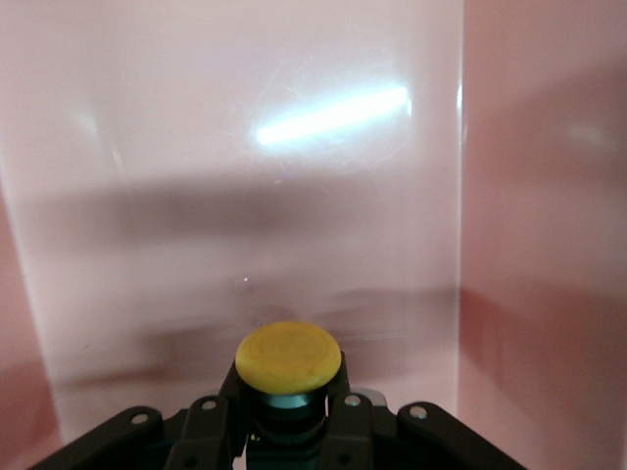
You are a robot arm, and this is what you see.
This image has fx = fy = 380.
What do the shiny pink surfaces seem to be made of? They seem to be made of smooth, glossy plastic.
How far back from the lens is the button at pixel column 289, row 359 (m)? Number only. 0.135
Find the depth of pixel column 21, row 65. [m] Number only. 0.169
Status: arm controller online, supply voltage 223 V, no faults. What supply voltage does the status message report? 223 V
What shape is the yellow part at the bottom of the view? It is round, like a thick disc.
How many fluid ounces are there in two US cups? There are 16 US fluid ounces in two US cups.
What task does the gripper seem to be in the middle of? It seems to be reaching into an empty pink bin, perhaps to pick something up.
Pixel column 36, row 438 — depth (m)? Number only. 0.198
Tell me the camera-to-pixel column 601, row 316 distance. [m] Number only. 0.108
